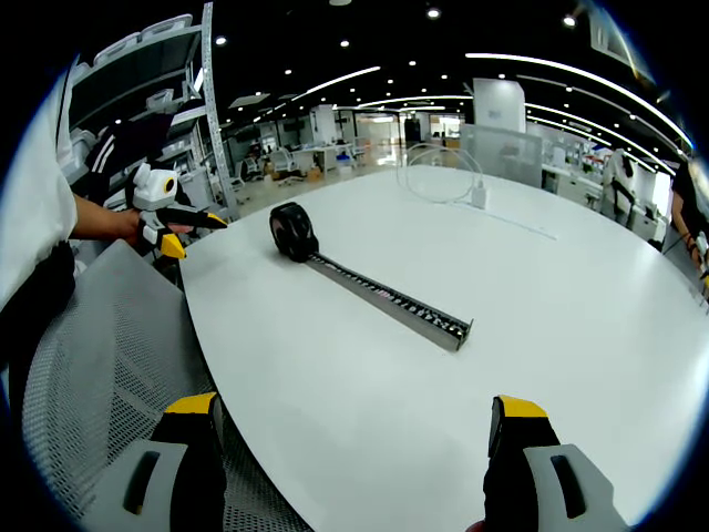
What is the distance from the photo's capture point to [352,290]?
27.9 centimetres

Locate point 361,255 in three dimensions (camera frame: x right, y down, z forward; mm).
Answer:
(5, -39, 343)

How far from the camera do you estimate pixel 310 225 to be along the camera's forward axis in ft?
1.134

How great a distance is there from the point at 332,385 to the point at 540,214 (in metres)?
0.600

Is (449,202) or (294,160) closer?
(449,202)

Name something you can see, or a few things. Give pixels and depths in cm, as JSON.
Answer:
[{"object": "case", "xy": [294, 232], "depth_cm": 33.5}]

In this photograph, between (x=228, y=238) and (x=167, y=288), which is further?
(x=228, y=238)

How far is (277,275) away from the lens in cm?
32.6

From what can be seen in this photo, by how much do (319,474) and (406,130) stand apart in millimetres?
6617

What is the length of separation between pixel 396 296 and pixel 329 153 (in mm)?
5206

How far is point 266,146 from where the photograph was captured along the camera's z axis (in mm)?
5001

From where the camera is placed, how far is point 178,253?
0.793 feet

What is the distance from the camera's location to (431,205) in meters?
0.494

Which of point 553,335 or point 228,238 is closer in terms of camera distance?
point 553,335

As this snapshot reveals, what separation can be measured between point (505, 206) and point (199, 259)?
2.390 ft

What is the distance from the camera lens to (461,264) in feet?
0.990

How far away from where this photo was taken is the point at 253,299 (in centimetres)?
28.7

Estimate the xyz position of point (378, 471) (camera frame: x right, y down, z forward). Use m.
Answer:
(0.013, 0.127, 0.120)
